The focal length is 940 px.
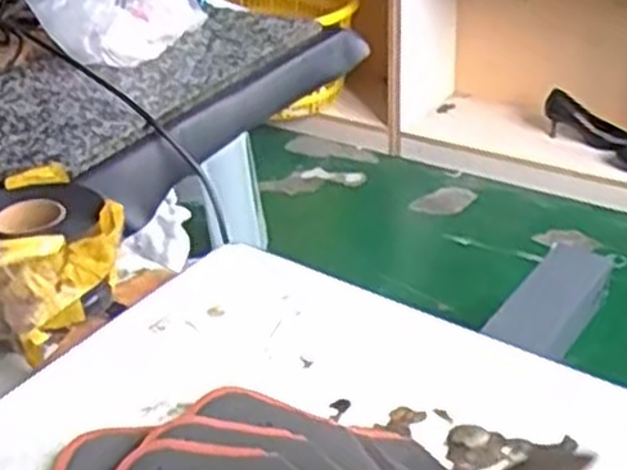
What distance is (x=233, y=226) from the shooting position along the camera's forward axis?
170.0 cm

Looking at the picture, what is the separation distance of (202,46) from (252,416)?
27.70 inches

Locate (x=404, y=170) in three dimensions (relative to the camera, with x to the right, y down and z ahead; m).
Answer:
(0.239, -0.172, 2.526)

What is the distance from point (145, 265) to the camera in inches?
31.71

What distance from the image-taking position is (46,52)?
46.22 inches

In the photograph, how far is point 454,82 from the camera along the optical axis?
8.934 feet

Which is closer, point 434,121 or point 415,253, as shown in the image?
point 415,253

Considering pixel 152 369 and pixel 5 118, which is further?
pixel 5 118

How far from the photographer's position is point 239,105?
108.6 centimetres

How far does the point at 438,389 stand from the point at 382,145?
2.131 m

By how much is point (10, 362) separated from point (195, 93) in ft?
1.578

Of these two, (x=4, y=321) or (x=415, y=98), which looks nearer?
(x=4, y=321)

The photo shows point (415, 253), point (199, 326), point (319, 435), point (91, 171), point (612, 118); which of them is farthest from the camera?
point (612, 118)

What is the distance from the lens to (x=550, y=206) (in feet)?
7.637

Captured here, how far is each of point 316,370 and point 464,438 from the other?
111 mm

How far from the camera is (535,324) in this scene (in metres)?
1.545

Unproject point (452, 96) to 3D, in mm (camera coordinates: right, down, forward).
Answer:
(389, -387, 2684)

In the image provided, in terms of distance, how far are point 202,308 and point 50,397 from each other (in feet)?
0.435

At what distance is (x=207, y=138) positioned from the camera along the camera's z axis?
1.045 metres

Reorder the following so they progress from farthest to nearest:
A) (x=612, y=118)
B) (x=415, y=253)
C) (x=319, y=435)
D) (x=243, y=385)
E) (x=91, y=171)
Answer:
(x=612, y=118), (x=415, y=253), (x=91, y=171), (x=243, y=385), (x=319, y=435)

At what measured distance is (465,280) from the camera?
2174 millimetres

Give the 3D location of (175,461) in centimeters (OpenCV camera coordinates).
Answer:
(-7.9, 13.0, 53.2)

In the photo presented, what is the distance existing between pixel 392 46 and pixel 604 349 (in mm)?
960
